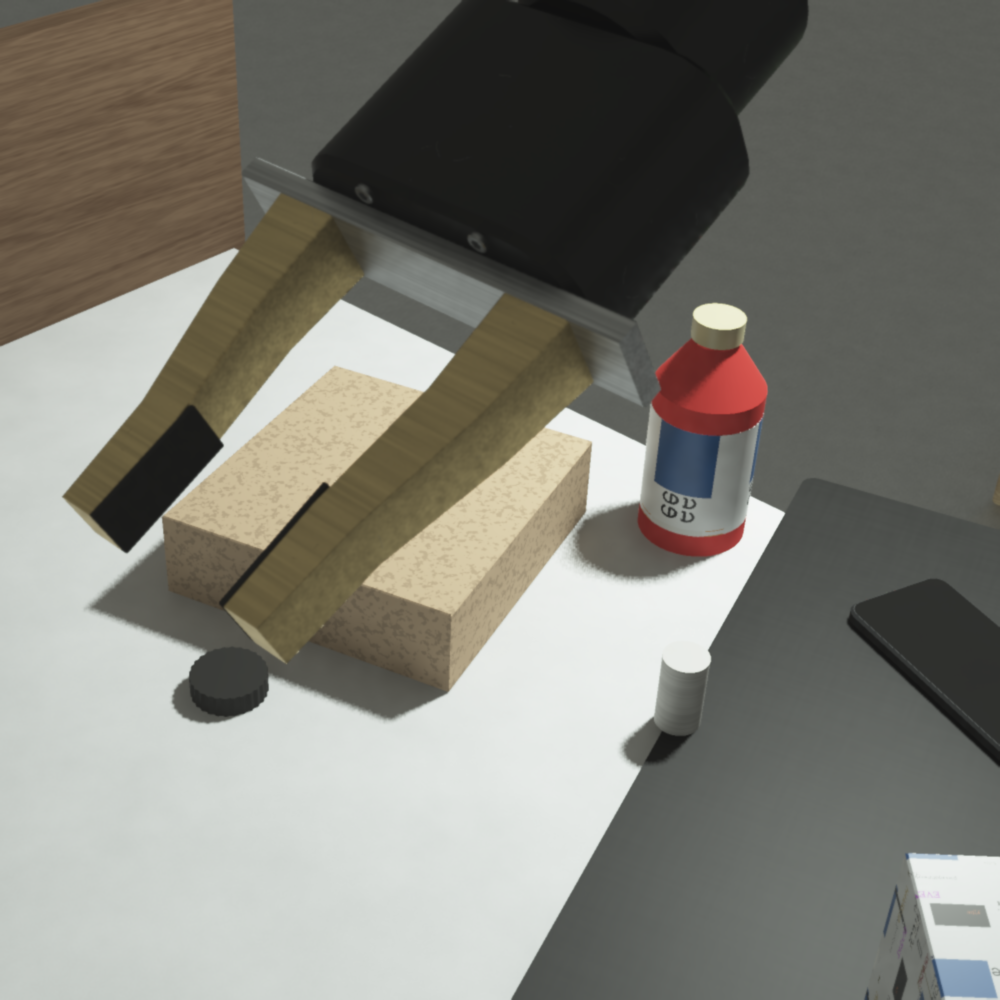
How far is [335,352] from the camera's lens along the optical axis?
114.0cm

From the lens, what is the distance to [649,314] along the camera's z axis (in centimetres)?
314.4

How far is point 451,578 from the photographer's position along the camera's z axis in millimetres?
849

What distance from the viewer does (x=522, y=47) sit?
354mm

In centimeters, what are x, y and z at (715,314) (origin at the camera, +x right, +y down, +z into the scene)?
(12.2, -10.5, 90.7)

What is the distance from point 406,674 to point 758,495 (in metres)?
1.858

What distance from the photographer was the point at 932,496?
2675 mm

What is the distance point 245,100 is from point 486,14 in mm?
3734

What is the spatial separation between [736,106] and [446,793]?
1.627ft

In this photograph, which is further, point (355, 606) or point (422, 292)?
point (355, 606)

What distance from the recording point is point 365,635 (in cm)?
86.0

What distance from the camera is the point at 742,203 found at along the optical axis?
11.752 feet

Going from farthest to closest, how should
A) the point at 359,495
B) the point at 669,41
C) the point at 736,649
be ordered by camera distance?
the point at 736,649, the point at 669,41, the point at 359,495

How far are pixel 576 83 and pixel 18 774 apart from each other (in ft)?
1.852

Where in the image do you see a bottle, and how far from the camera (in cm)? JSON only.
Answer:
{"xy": [703, 439], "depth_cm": 91.5}

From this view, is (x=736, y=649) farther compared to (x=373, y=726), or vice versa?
(x=736, y=649)

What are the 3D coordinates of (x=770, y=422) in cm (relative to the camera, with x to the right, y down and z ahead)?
(47.9, -13.7, 284.1)

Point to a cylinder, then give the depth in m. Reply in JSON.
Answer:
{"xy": [681, 687], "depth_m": 0.813}

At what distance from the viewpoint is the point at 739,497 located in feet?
3.111
